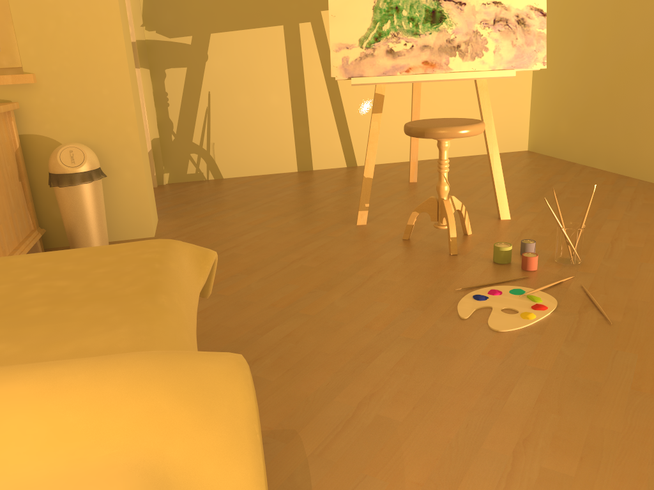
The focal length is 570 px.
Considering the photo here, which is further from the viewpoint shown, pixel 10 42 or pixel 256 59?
pixel 256 59

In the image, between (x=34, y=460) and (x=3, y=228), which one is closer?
(x=34, y=460)

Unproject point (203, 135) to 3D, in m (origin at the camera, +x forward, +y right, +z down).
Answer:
(4.21, -0.92, -0.81)

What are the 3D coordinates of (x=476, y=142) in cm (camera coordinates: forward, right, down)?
(471, 124, -85)

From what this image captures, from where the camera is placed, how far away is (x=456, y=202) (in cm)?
261

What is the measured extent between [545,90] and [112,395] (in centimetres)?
452

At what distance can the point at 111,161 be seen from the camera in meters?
2.79

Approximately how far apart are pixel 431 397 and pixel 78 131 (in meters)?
2.15

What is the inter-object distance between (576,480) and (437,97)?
3.76m

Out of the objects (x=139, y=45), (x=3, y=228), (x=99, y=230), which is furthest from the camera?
(x=139, y=45)

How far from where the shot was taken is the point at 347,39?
2791 millimetres

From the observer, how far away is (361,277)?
2273 mm

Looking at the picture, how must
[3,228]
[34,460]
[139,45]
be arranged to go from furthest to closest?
1. [139,45]
2. [3,228]
3. [34,460]

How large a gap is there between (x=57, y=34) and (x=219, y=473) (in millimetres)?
2525

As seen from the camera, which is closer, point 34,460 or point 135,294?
point 34,460

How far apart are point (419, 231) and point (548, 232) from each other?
1.99 feet

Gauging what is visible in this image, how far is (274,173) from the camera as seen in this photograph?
4.41 meters

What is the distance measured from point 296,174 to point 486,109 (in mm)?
1817

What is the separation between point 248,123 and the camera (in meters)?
4.25

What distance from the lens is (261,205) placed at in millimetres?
3482

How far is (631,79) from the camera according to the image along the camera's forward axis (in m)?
3.60

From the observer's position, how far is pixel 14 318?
103cm

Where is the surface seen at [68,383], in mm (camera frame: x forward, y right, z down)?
(696, -318, 171)
